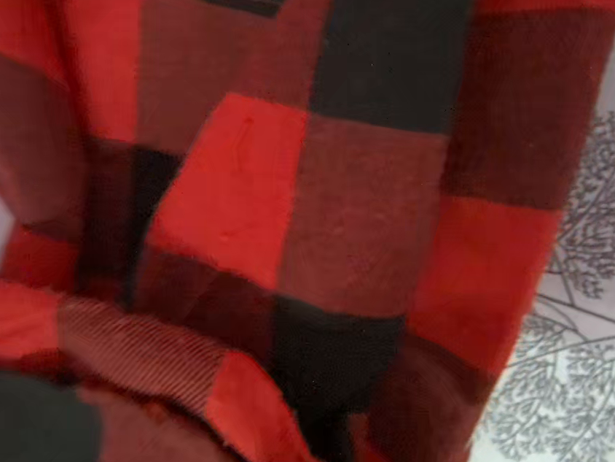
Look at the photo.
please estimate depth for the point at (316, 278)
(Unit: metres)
About 0.110 metres from the camera.

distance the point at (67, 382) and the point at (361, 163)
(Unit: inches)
They're about 3.4 inches apart.

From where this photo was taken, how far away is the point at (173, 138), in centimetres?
About 12.9 centimetres from the camera.

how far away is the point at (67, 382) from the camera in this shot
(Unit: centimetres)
Close to 11.9 centimetres.

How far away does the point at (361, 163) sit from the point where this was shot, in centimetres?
Its depth is about 10.2 centimetres.

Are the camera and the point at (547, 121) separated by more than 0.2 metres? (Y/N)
N.

